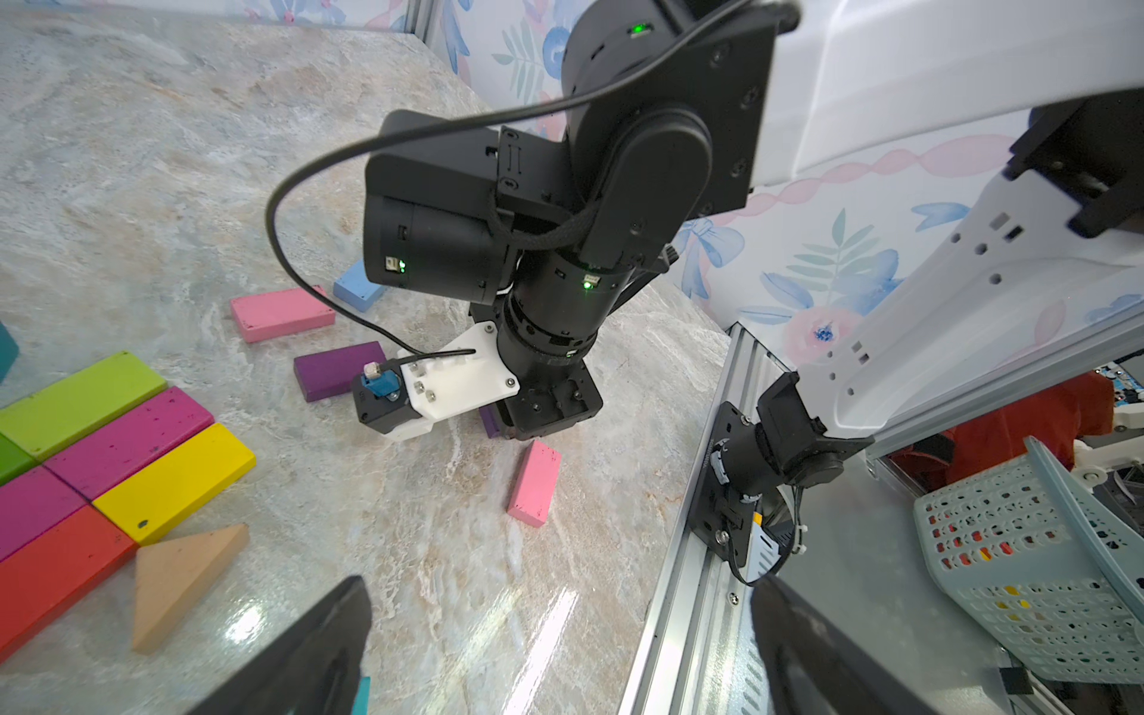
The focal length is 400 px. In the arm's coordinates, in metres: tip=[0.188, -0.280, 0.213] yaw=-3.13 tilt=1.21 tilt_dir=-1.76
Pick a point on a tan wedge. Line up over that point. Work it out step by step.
Tan wedge: at (179, 570)
Going straight down, the gripper lands at: (401, 664)
Gap right in the image ~ -0.116 m
Gap up in the image ~ 0.028 m
Image right, in the arm's axes = (cos(yaw), sin(yaw)) = (cos(-3.13), sin(-3.13)) = (-1.000, -0.012)
Image up, in the arm's axes = (-sin(yaw), cos(yaw)) = (0.012, -1.000)
Move = gap right * image right + gap up * image up = -0.116 * (-1.000, -0.012) + 0.028 * (0.012, -1.000) = (0.116, -0.027) m
Target = tip + move = (0.188, -0.280) + (0.116, -0.027) = (0.304, -0.307) m
Length of the move = sqrt(0.116**2 + (-0.027)**2) = 0.119 m
Lined up to begin with (within 0.02 m)? 0.119 >= 0.02, so no
